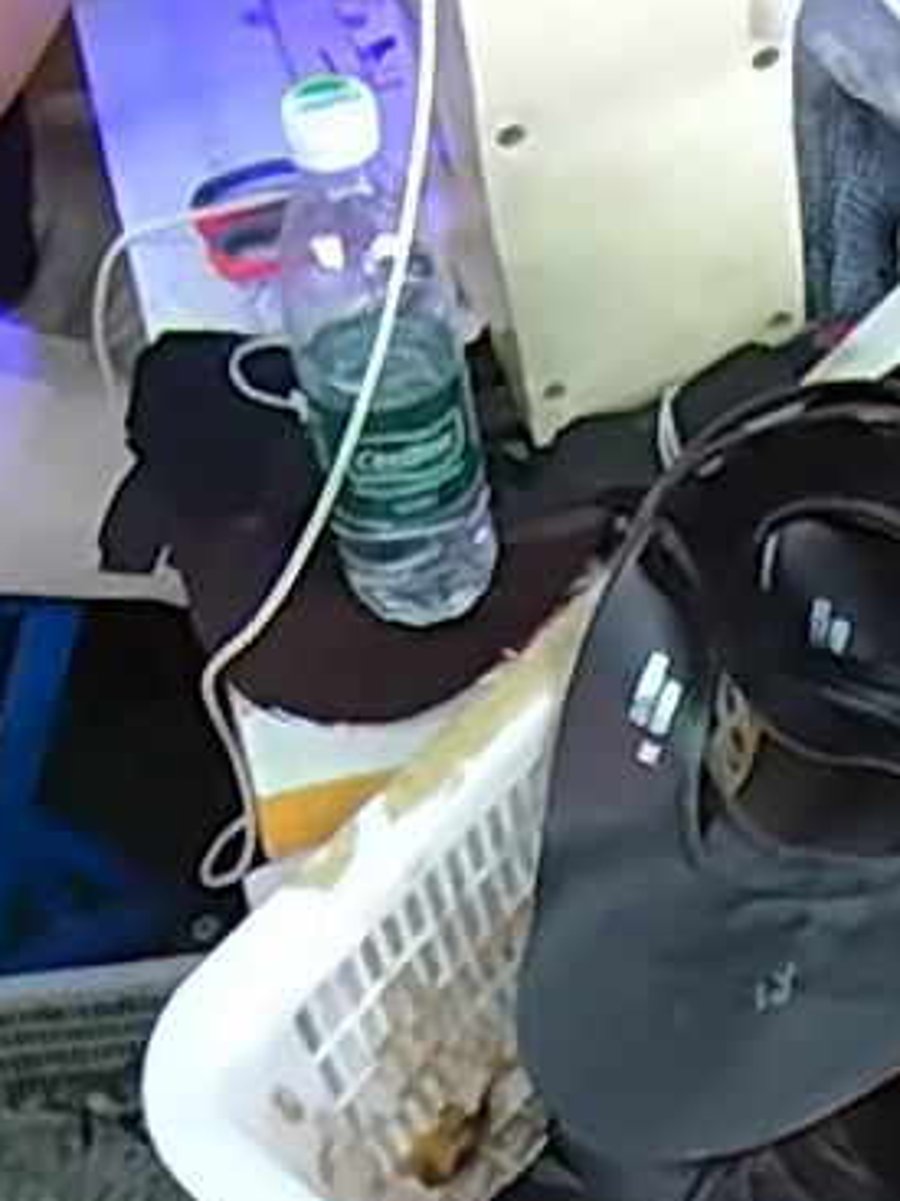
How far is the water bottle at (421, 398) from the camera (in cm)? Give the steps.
Edges: (328, 74), (428, 629)
Actual size ≈ 21.7 cm
Size in the image = √((428 - 328)² + (629 - 74)²) = 564 px
Focal length ≈ 1900 px
Depth = focal length × actual size / size in the image = 1900 × 21.7 / 564 = 73.1 cm
